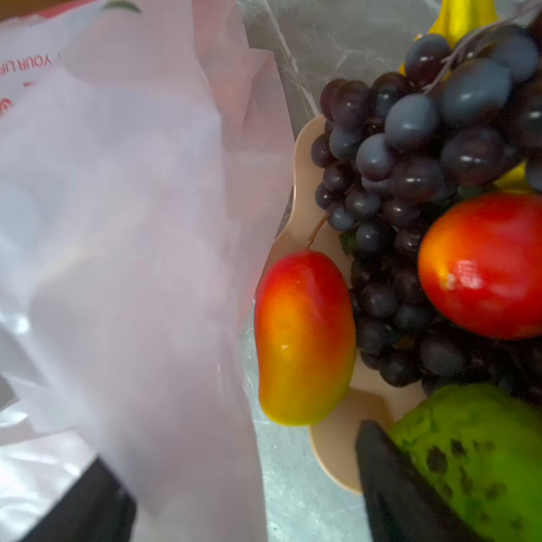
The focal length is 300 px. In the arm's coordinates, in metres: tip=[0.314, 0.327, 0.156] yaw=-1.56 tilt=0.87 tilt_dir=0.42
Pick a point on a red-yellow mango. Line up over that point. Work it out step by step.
Red-yellow mango: at (301, 338)
Where the gripper would land: (305, 417)
Error right in the image ~ 0.003 m
Error up in the image ~ 0.032 m
Image right, in the arm's axes = (cos(yaw), sin(yaw)) = (cos(-1.56), sin(-1.56)) = (0.011, -1.000)
Image up, in the arm's axes = (-sin(yaw), cos(yaw)) = (1.000, 0.011)
Move = error right * image right + error up * image up = 0.003 * (0.011, -1.000) + 0.032 * (1.000, 0.011) = (0.032, -0.003) m
Goal = tip + move = (0.314, 0.327) + (0.032, -0.003) = (0.346, 0.324) m
Distance to move = sqrt(0.032**2 + (-0.003)**2) = 0.032 m
Lined up already (within 0.02 m)? 0.032 >= 0.02, so no
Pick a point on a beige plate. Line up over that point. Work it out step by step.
Beige plate: at (338, 437)
Where the gripper would land: (305, 417)
Error right in the image ~ 0.009 m
Error up in the image ~ -0.010 m
Image right, in the arm's axes = (cos(yaw), sin(yaw)) = (cos(-1.56), sin(-1.56)) = (0.011, -1.000)
Image up, in the arm's axes = (-sin(yaw), cos(yaw)) = (1.000, 0.011)
Move = error right * image right + error up * image up = 0.009 * (0.011, -1.000) + (-0.010) * (1.000, 0.011) = (-0.010, -0.009) m
Goal = tip + move = (0.314, 0.327) + (-0.010, -0.009) = (0.304, 0.318) m
Distance to move = sqrt((-0.010)**2 + (-0.009)**2) = 0.013 m
Lined up already (within 0.02 m)? 0.013 < 0.02, so yes
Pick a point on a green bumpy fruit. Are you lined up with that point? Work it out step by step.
Green bumpy fruit: at (488, 460)
Where the gripper would land: (305, 417)
Error right in the image ~ 0.064 m
Error up in the image ~ -0.005 m
Image right, in the arm's axes = (cos(yaw), sin(yaw)) = (cos(-1.56), sin(-1.56)) = (0.011, -1.000)
Image up, in the arm's axes = (-sin(yaw), cos(yaw)) = (1.000, 0.011)
Move = error right * image right + error up * image up = 0.064 * (0.011, -1.000) + (-0.005) * (1.000, 0.011) = (-0.004, -0.064) m
Goal = tip + move = (0.314, 0.327) + (-0.004, -0.064) = (0.310, 0.263) m
Distance to move = sqrt((-0.004)**2 + (-0.064)**2) = 0.064 m
Lined up (within 0.02 m)? 0.064 >= 0.02, so no
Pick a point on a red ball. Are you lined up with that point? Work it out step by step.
Red ball: at (498, 268)
Where the gripper would land: (305, 417)
Error right in the image ~ 0.076 m
Error up in the image ~ 0.048 m
Image right, in the arm's axes = (cos(yaw), sin(yaw)) = (cos(-1.56), sin(-1.56)) = (0.011, -1.000)
Image up, in the arm's axes = (-sin(yaw), cos(yaw)) = (1.000, 0.011)
Move = error right * image right + error up * image up = 0.076 * (0.011, -1.000) + 0.048 * (1.000, 0.011) = (0.049, -0.075) m
Goal = tip + move = (0.314, 0.327) + (0.049, -0.075) = (0.363, 0.252) m
Distance to move = sqrt(0.049**2 + (-0.075)**2) = 0.090 m
Lined up (within 0.02 m)? 0.090 >= 0.02, so no
